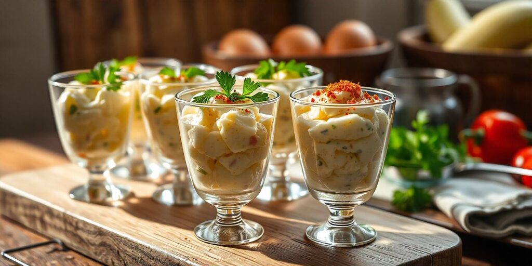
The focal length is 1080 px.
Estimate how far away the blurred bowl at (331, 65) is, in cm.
123.2
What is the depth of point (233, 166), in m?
0.82
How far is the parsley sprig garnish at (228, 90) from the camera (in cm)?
82.8
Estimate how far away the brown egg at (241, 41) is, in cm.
128.8
